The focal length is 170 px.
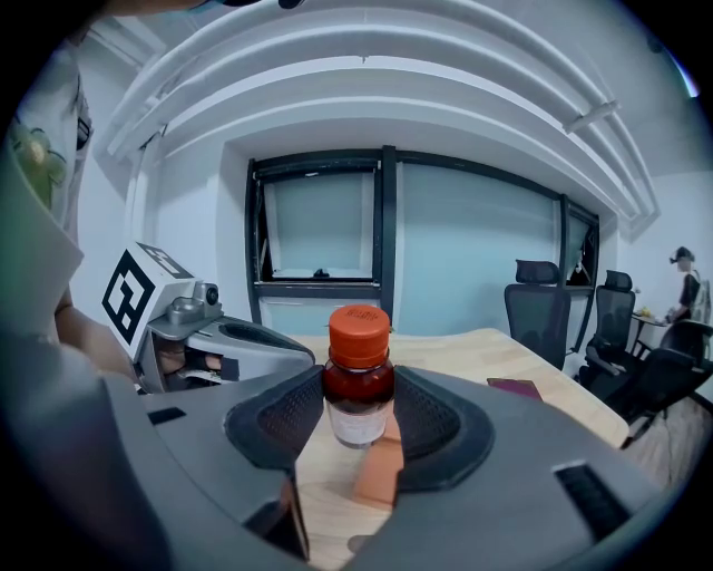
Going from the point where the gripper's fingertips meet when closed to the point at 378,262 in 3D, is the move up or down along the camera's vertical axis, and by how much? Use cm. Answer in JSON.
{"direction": "up", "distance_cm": 19.0}

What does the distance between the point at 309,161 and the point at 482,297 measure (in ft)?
5.024

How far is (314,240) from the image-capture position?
117.3cm

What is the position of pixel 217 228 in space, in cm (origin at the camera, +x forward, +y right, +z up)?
(73.6, -76.7, 30.6)

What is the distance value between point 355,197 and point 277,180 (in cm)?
54.0

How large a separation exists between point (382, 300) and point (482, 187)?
109.9cm

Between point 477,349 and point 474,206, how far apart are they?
0.959 m

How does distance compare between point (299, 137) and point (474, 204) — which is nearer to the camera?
point (299, 137)

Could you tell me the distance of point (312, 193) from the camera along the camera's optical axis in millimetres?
1070

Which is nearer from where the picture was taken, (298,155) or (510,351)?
(510,351)

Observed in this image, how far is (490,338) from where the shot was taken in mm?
673

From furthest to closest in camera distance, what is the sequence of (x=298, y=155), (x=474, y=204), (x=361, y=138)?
(x=474, y=204) > (x=298, y=155) > (x=361, y=138)

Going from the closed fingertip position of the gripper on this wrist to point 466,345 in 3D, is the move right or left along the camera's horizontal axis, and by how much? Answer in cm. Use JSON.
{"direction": "right", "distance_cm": 47.9}

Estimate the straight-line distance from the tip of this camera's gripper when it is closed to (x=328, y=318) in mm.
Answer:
1076

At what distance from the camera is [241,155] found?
2.602 feet

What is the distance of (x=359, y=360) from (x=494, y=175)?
1.516 meters

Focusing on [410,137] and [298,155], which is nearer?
[410,137]

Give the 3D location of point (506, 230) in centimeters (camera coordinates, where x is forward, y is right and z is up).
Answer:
(100.4, 111.7, 40.9)

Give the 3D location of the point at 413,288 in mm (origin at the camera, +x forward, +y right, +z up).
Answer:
(1105, 372, -27)

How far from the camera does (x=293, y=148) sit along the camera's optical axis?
84.4 centimetres

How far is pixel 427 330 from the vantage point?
1.155 metres

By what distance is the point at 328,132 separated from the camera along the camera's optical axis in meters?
0.717

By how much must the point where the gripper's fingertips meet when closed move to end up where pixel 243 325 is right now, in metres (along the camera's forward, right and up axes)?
(0.052, -0.117, 0.009)

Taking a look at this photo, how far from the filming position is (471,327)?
114.1 centimetres

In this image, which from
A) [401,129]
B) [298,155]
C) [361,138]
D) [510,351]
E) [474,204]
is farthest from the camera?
[474,204]

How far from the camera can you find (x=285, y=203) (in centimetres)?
109.2

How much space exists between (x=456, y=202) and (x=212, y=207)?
4.910ft
